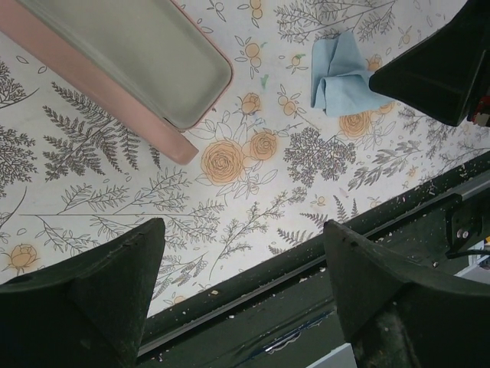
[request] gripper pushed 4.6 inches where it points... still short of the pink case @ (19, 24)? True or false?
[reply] false
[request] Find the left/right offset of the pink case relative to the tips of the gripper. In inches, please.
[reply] left by 3.9 inches
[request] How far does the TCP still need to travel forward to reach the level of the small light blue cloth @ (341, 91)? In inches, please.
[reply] 7.1 inches
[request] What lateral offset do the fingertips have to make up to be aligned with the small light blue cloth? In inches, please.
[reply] right by 3.7 inches
